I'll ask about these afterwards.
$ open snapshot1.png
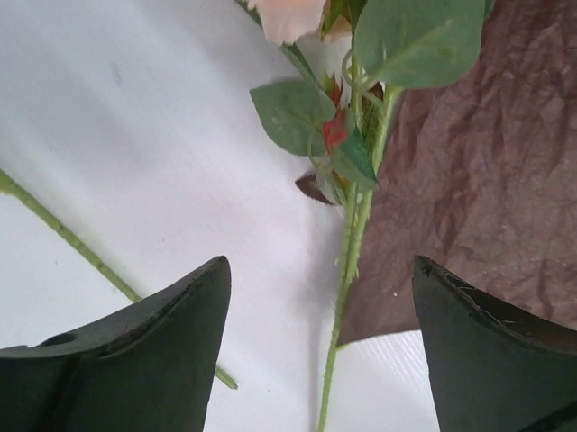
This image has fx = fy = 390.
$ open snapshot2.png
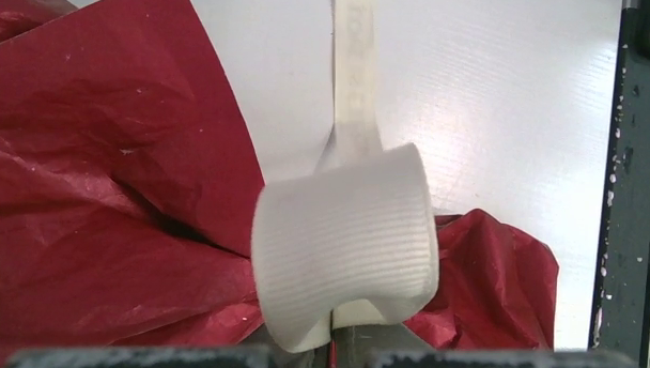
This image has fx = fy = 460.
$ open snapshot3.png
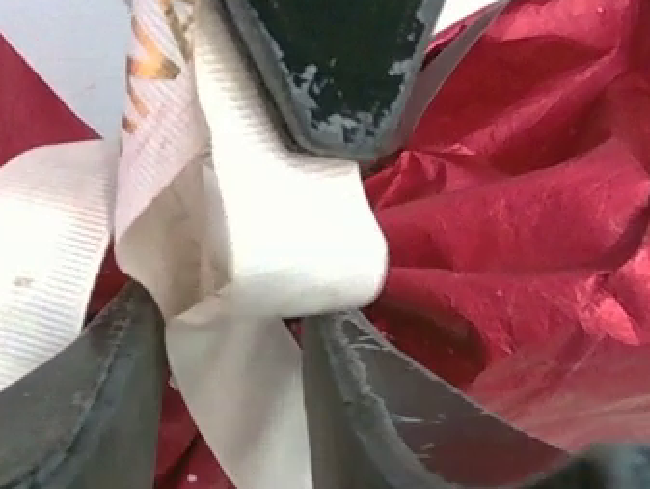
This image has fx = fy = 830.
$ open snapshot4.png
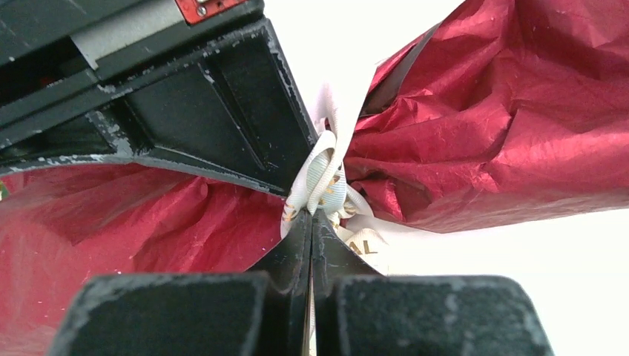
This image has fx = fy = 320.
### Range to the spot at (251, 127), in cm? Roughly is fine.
about 12 centimeters

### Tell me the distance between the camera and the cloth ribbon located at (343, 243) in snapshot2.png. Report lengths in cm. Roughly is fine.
about 9 centimeters

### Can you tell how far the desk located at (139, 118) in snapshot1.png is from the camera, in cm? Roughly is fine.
about 17 centimeters

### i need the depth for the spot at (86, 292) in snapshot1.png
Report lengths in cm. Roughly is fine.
about 23 centimeters

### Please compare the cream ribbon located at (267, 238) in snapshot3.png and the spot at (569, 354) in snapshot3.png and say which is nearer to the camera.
the cream ribbon located at (267, 238) in snapshot3.png

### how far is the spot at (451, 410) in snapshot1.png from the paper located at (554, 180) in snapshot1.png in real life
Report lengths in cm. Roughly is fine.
about 14 centimeters

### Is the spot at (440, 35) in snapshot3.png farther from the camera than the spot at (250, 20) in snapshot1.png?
yes

